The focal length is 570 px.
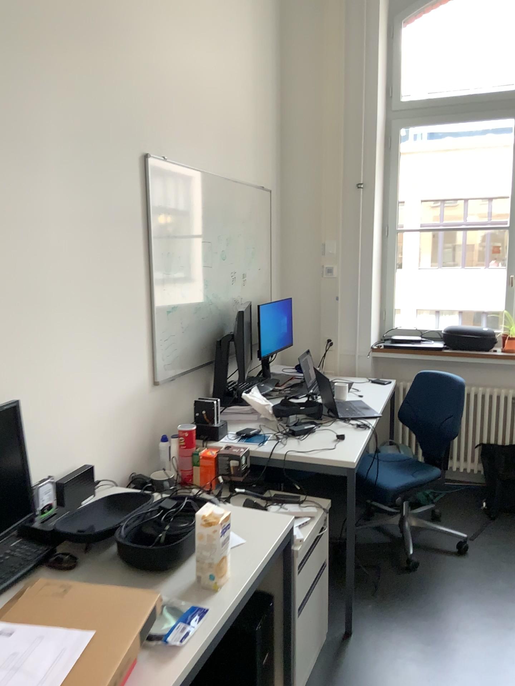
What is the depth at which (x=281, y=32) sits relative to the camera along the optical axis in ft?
12.7

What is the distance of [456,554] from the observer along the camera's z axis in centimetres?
303

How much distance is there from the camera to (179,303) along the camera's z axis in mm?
2771

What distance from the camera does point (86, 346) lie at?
2141mm

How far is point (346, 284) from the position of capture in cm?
398

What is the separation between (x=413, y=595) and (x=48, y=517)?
5.80 feet

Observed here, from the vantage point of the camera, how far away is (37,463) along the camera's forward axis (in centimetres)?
191

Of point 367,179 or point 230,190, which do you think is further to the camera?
point 367,179

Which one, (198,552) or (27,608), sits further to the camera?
(198,552)

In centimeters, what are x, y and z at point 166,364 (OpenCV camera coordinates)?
(-42, 14, 269)

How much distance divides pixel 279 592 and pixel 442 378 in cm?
179

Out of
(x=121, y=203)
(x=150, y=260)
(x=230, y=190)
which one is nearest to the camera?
(x=121, y=203)

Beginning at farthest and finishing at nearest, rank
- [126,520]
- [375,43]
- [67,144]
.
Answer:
1. [375,43]
2. [67,144]
3. [126,520]

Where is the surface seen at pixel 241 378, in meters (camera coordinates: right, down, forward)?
(-0.09, 0.25, 3.30)

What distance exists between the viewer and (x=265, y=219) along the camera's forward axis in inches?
151

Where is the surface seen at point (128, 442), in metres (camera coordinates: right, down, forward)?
(-0.55, 0.46, 2.47)

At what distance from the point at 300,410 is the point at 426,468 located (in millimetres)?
793

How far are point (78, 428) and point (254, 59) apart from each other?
2640 mm

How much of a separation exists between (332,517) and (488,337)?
2054 mm

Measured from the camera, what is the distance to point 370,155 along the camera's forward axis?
388 centimetres

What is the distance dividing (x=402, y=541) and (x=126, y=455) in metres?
1.61

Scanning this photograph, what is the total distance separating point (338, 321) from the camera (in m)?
4.05

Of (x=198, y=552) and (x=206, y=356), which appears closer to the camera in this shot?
(x=198, y=552)
